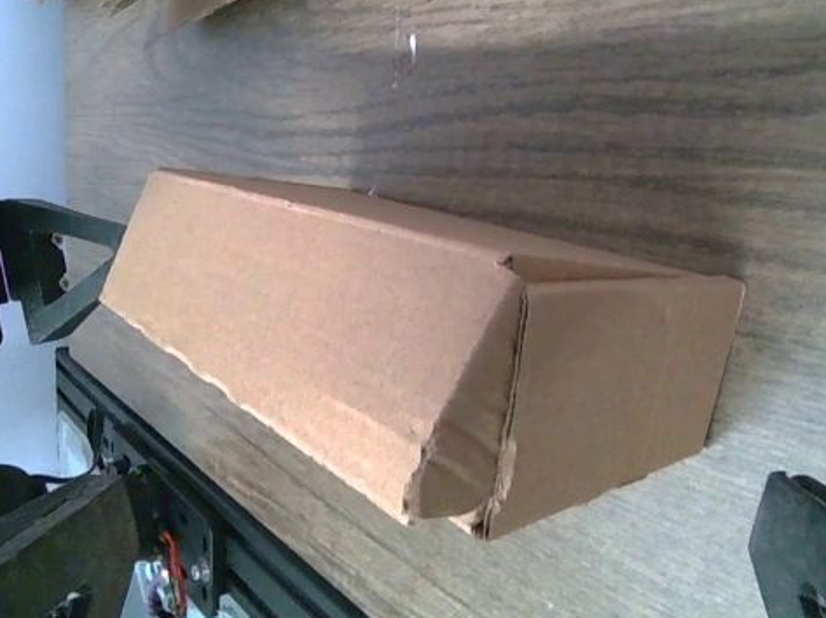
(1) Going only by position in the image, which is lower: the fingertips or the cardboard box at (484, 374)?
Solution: The fingertips
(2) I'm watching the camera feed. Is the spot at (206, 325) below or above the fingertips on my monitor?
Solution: Above
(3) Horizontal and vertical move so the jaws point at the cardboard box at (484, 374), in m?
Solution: Right: 0.007 m and up: 0.003 m
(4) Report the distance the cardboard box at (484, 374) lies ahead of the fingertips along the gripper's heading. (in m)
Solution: Approx. 0.031 m
